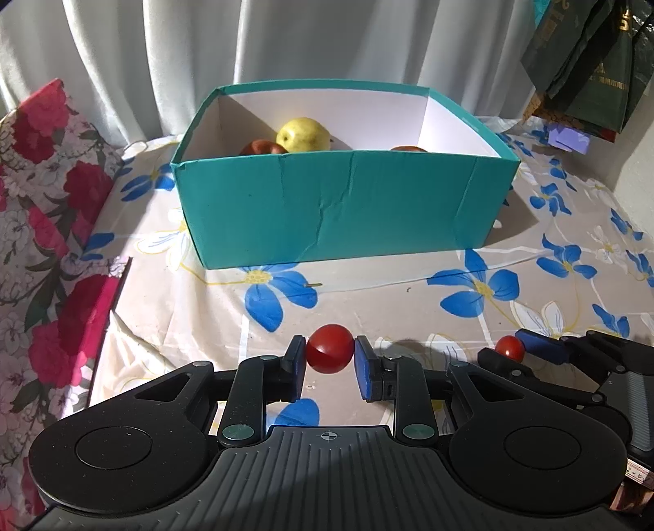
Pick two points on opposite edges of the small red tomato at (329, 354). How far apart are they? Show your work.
Real span ≈ 2.3 cm
Edges: (329, 324), (329, 373)
Apparent span = 373 − 324 = 49 px
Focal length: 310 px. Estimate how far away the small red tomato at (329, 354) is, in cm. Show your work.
Distance = focal length × real span / apparent span = 310 × 2.3 / 49 = 14.6 cm
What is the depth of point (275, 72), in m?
0.415
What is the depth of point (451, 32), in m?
0.401
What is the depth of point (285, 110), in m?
0.351
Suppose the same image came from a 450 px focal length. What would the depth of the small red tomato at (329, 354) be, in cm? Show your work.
Distance = focal length × real span / apparent span = 450 × 2.3 / 49 = 21.1 cm
